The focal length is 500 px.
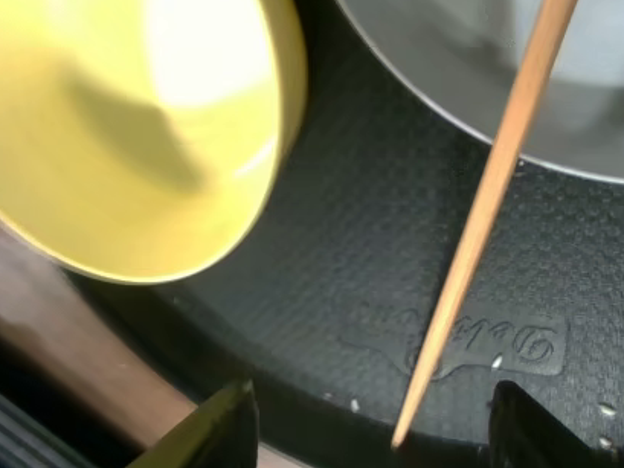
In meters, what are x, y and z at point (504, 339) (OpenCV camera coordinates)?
(0.070, 0.038, 0.173)

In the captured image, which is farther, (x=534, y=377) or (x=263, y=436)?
(x=263, y=436)

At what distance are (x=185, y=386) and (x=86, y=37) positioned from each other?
14.3 cm

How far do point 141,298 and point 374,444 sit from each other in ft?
0.39

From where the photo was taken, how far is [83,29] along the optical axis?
0.18 m

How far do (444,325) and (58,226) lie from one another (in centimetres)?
13.0

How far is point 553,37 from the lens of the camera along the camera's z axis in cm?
9.9

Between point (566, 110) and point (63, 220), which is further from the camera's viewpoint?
point (63, 220)

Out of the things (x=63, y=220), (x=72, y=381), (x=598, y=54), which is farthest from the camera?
(x=72, y=381)

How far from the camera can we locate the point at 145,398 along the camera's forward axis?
0.898 ft

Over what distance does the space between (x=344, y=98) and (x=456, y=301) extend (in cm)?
7.4

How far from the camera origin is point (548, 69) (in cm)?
10.3

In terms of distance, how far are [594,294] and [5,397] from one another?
30.2 cm

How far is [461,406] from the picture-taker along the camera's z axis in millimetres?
193

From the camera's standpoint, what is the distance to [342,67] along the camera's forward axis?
0.505 ft

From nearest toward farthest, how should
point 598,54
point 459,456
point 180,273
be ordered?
point 598,54, point 180,273, point 459,456

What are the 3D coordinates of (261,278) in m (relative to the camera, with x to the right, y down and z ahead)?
(-0.020, 0.018, 0.203)

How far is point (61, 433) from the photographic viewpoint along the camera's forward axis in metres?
0.29

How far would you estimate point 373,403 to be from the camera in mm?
210

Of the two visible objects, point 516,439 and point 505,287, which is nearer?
point 516,439

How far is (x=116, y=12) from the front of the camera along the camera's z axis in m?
0.17

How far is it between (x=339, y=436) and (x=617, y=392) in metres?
0.11

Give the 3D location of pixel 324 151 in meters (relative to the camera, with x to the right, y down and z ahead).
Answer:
(0.005, -0.028, 0.169)
